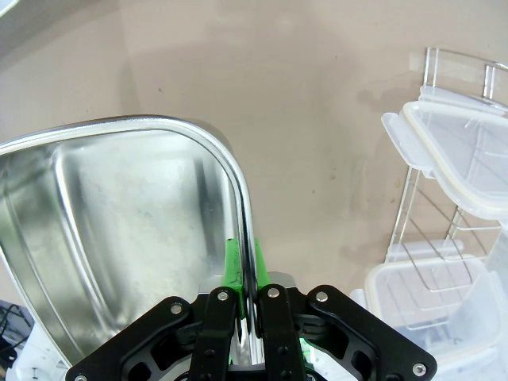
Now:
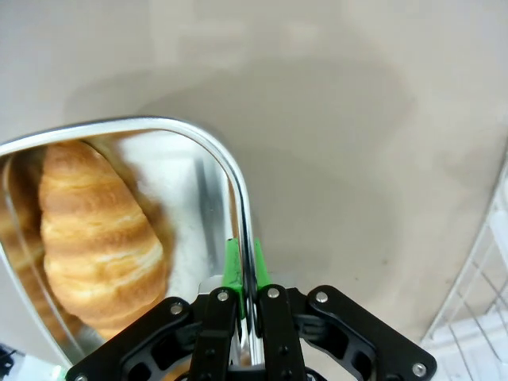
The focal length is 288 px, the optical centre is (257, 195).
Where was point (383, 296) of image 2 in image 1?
[338, 210]
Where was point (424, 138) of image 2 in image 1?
[346, 84]
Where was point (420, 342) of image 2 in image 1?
[382, 264]
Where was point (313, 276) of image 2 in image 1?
[280, 189]
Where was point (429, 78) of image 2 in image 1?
[345, 44]
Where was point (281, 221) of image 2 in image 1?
[253, 145]
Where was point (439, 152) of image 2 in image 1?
[360, 93]
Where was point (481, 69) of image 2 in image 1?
[388, 34]
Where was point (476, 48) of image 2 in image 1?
[383, 20]
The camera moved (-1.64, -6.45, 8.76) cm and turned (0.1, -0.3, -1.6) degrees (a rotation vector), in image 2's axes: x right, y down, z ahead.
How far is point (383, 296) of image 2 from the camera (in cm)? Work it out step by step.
Match in image 1: (338, 210)
Lens distortion: too large to triangulate
Depth by eye ≈ 21.1 cm
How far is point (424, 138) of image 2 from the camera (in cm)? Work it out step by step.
Match in image 1: (346, 84)
Lens distortion: too large to triangulate
Depth by eye ≈ 15.5 cm
